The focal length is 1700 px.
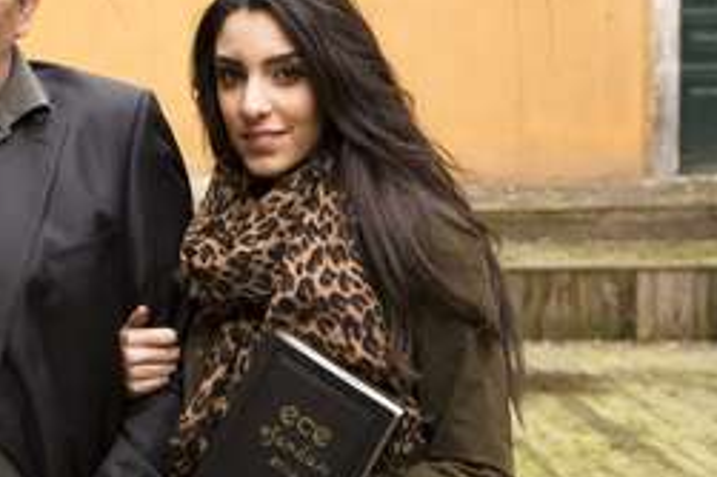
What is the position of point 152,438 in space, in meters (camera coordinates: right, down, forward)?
(-0.28, 0.27, 2.29)

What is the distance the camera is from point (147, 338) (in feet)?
7.48

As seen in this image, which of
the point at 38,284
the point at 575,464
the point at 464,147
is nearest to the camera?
the point at 38,284

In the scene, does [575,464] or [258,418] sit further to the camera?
[575,464]

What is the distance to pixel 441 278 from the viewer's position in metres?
2.22

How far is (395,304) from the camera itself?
2.25m

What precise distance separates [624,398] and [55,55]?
6.26 metres

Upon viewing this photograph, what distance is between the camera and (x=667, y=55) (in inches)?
544

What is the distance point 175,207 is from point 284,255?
9.3 inches

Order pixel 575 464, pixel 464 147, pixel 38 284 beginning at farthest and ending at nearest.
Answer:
1. pixel 464 147
2. pixel 575 464
3. pixel 38 284

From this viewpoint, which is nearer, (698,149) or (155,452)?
(155,452)

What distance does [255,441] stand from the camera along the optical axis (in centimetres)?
222

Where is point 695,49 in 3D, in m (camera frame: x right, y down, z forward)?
(2.67, -1.51, 13.94)

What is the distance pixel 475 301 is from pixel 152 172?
483 millimetres

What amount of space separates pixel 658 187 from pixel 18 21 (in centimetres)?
1146

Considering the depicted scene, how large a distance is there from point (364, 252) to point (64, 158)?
0.42m

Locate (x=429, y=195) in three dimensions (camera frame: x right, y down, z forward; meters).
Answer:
(0.09, -0.06, 2.28)

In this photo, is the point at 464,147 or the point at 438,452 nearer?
the point at 438,452

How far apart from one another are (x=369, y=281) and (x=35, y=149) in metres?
0.48

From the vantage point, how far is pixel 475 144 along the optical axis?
1360cm

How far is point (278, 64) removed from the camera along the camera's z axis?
7.45 ft

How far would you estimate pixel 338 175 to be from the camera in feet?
7.60

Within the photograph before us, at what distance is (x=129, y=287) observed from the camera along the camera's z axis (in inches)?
90.9
